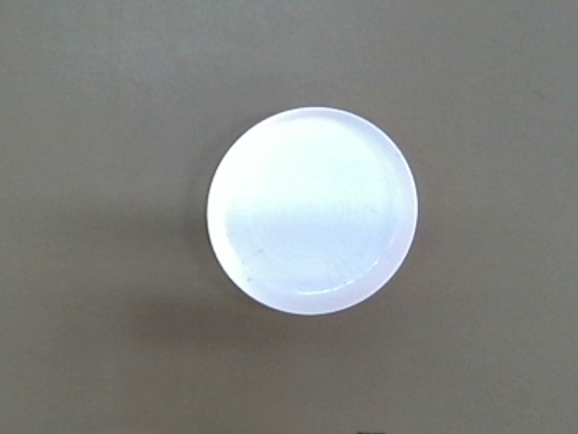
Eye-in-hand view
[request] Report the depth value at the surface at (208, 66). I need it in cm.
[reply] 53.8 cm
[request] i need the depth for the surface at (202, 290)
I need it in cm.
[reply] 57.3 cm
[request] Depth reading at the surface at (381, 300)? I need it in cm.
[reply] 59.4 cm
